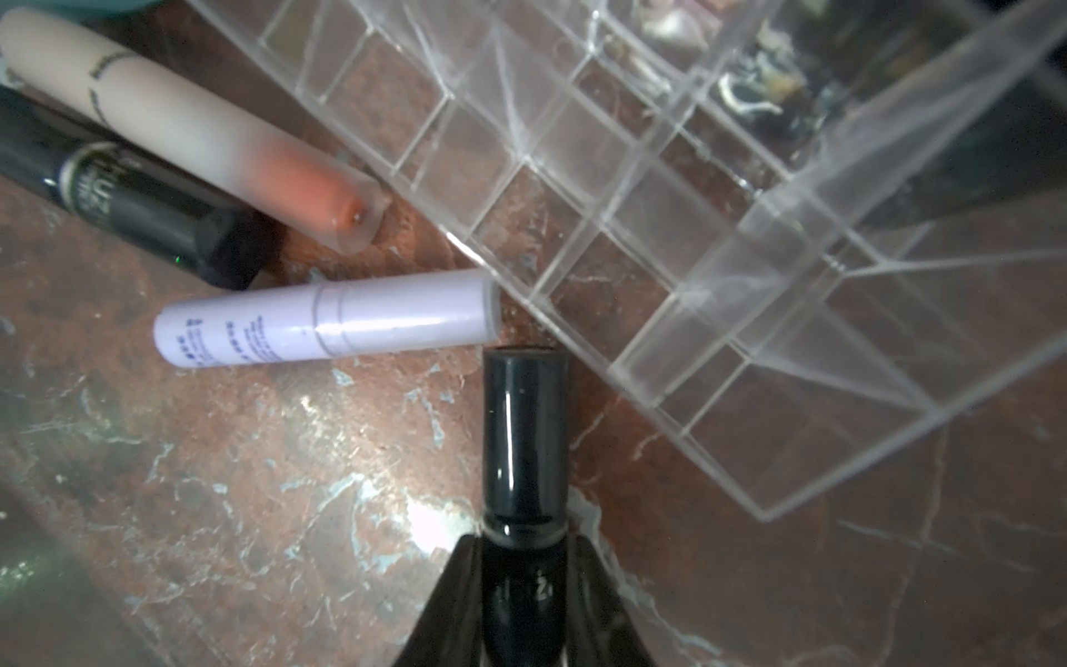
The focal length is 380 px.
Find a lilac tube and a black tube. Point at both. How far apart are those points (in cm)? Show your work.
Lilac tube: pixel (329, 324), depth ≈ 8.6 cm
Black tube: pixel (132, 191), depth ≈ 8.4 cm
Gap in the image plane ≈ 5.2 cm
Depth gap = 8.6 - 8.4 = 0.2 cm
Total distance = sqrt(gap in the image plane^2 + depth gap^2) = sqrt(5.2^2 + 0.2^2) = 5.2 cm
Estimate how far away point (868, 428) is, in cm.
9.0
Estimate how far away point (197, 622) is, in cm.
11.3
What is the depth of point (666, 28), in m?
0.082
